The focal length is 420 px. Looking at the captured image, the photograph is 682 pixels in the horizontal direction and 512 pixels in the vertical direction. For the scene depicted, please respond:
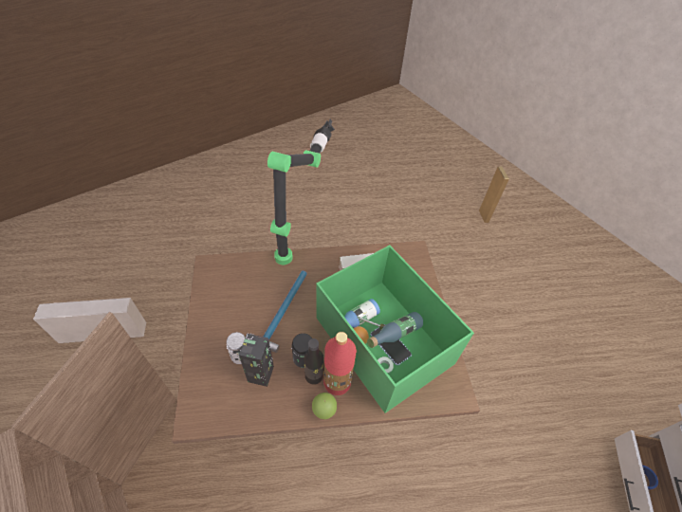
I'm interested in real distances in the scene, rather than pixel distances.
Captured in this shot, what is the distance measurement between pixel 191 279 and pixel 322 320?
1.499 m

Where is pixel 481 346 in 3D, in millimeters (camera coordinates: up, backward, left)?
(-525, -2449, -811)

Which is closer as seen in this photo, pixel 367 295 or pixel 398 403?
pixel 398 403

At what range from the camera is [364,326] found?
4.889 ft

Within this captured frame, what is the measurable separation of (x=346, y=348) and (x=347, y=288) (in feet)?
1.194

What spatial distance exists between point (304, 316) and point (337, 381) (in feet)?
1.071

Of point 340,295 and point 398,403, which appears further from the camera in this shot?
point 340,295

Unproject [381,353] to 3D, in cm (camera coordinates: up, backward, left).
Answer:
(-33.1, -143.0, -13.8)

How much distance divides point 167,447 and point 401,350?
135.9cm

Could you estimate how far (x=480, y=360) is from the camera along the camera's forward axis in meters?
2.394

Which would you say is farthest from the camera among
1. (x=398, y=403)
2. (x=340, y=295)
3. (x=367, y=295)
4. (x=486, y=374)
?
(x=486, y=374)

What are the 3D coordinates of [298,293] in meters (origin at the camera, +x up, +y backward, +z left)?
(-0.141, -1.567, 0.161)

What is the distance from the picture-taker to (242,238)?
287.4 centimetres

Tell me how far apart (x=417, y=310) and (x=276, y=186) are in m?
0.647

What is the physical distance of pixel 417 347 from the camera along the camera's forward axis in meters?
1.450

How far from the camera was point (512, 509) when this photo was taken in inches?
76.68

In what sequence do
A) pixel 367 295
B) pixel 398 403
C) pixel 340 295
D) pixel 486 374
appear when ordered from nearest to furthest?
pixel 398 403 < pixel 340 295 < pixel 367 295 < pixel 486 374

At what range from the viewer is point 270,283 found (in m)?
1.590

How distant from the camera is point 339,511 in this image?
1904 mm

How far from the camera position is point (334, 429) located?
6.968 ft

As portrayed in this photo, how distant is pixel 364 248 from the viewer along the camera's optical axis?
1716 millimetres

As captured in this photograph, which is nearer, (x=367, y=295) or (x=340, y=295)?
(x=340, y=295)

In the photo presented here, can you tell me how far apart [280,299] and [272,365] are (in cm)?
27.2
